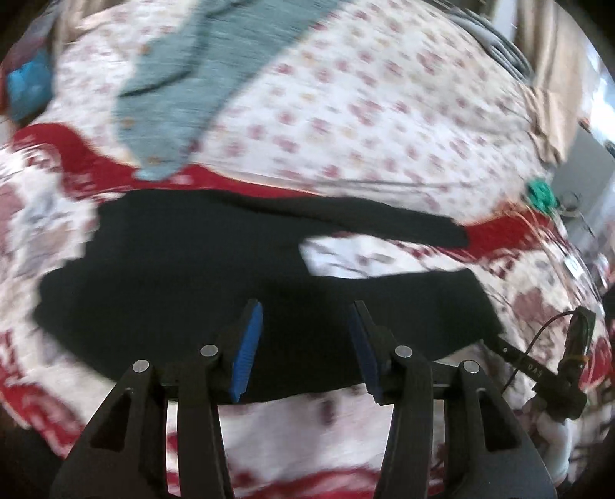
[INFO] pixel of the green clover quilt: not in the image
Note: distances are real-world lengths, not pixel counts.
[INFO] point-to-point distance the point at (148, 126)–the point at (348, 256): 43 centimetres
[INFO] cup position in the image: cup not found
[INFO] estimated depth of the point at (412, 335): 22 centimetres
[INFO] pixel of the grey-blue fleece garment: (200, 77)
